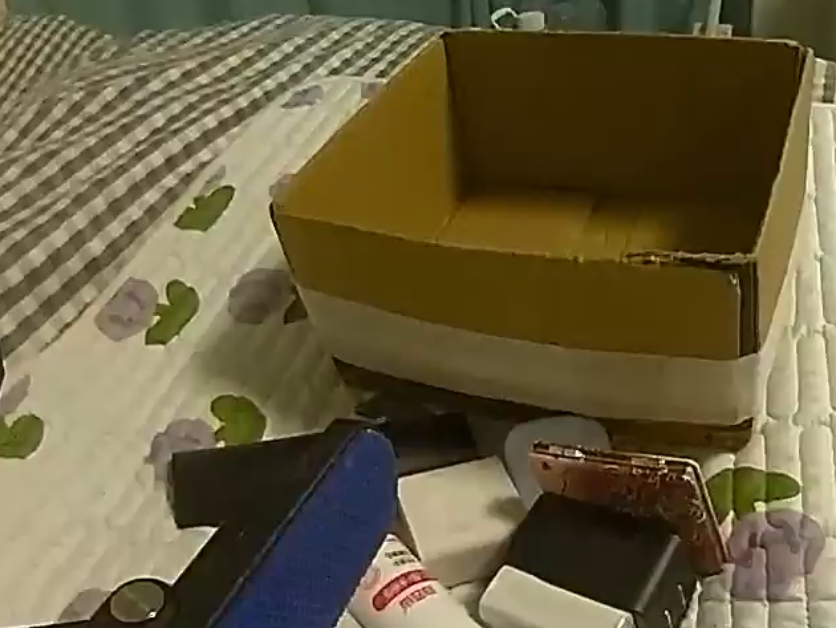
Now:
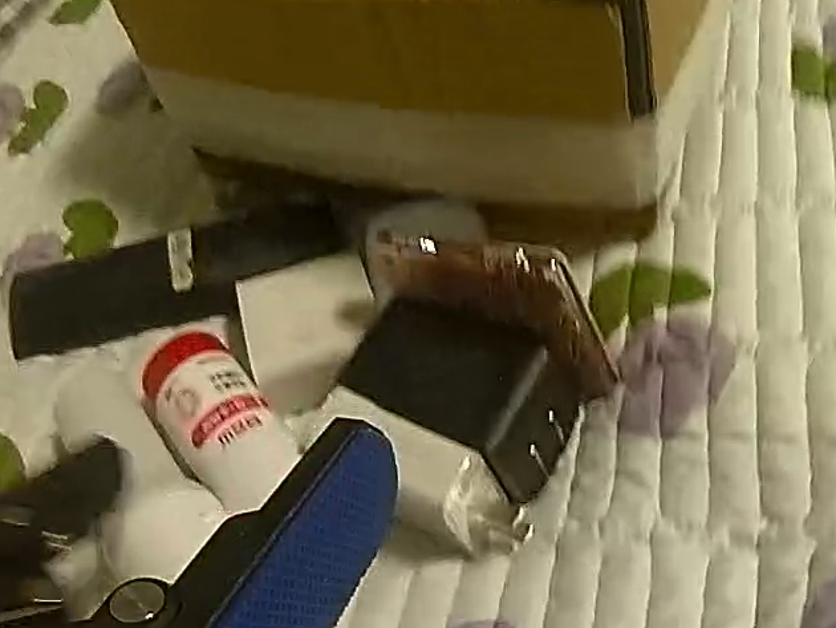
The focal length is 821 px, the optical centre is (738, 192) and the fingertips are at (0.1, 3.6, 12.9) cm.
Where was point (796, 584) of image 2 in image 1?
out of view
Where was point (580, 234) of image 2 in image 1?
[686, 444]
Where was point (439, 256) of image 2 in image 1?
[590, 464]
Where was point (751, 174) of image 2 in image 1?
[824, 394]
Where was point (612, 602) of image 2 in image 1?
out of view
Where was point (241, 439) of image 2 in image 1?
[420, 604]
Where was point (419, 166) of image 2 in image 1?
[549, 389]
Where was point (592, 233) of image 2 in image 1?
[696, 443]
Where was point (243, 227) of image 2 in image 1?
[394, 433]
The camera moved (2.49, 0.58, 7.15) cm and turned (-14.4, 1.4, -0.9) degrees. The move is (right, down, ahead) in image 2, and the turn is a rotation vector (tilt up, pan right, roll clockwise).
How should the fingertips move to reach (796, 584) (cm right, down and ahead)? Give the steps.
Match in image 1: out of view, so can't triangulate
Estimated depth ≈ 19.6 cm
Right of the camera ≈ 1.5 cm
Down from the camera ≈ 10.2 cm
Offset = (right, down, depth) - fingertips = (1.5, 10.2, 19.6) - (0.1, 3.6, 12.9) = (1.4, 6.6, 6.7) cm
Would the fingertips close on that exact spot? no
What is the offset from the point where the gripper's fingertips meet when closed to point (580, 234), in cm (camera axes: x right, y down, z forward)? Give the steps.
Match in image 1: (686, 444)
Lens distortion: small
Without the rotation = (686, 444) rotated by (14.4, -1.4, 0.9) degrees = (666, 229)
Shift in x = 666 - 580 = 86 px
Pixels from centre = 666 - 738 = -72 px
Depth = (focal length · move right - pixels from centre · move ahead) / shift = (821 · 2.49 - (-72) · 7.15) / 86 = (2044.29 - (-514.8)) / 86 = 2559.09 / 86 = 29.8 cm
Right of the camera = (x - centre x) · depth / focal length = (580 - 738) · 29.8 / 821 = -5.7 cm
Down from the camera = (y - centre y) · depth / focal length = (234 - 192) · 29.8 / 821 = 1.5 cm
Offset = (right, down, depth) - fingertips = (-5.7, 1.5, 29.8) - (0.1, 3.6, 12.9) = (-5.8, -2.1, 16.9) cm
Would the fingertips close on that exact spot? no
